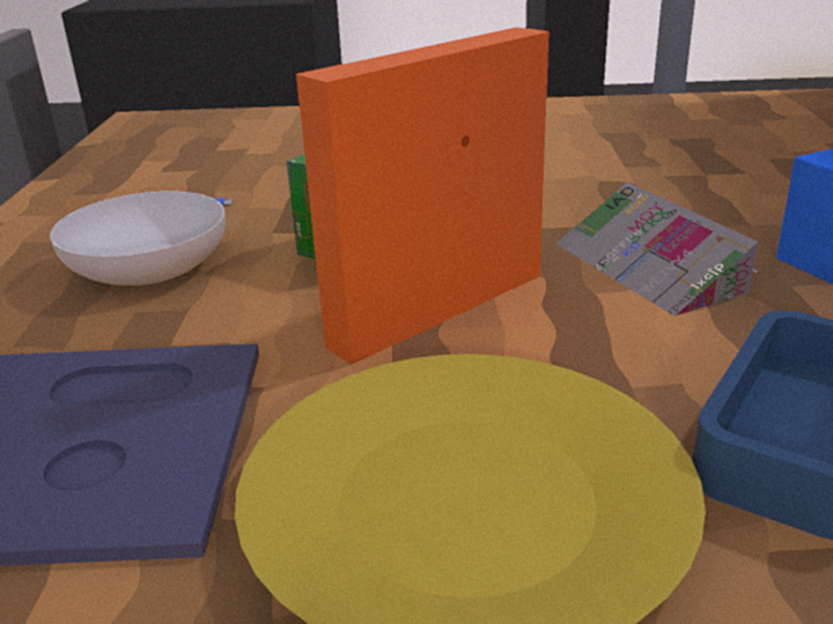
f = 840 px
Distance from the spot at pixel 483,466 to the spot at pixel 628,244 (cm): 26.4
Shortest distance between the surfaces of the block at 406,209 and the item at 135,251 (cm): 13.4
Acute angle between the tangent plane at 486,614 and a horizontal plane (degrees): 20
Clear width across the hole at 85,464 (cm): 3.9
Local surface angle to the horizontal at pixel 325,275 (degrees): 90
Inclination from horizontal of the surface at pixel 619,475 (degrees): 21
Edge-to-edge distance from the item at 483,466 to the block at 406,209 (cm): 3.7
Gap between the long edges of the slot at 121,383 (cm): 4.1
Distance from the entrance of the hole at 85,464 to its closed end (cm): 0.4
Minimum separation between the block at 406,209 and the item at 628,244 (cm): 4.2
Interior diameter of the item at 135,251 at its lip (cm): 12.3
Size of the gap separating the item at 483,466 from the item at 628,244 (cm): 12.2
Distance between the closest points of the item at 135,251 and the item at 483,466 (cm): 19.3
